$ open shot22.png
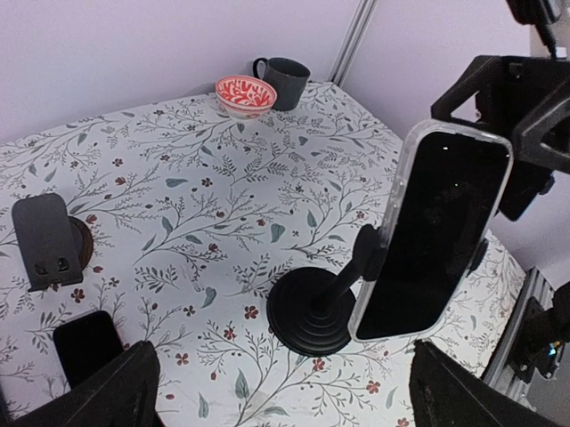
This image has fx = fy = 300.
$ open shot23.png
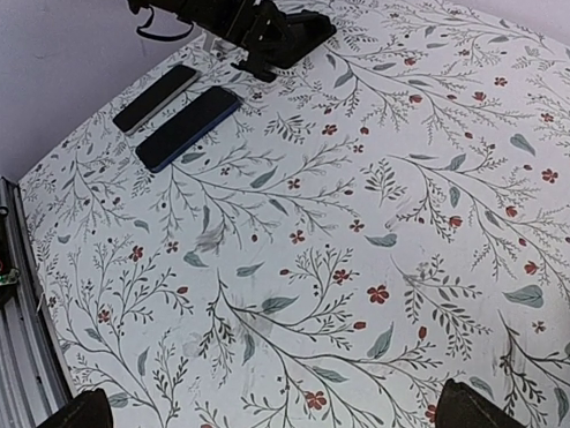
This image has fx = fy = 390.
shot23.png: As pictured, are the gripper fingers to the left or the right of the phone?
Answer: right
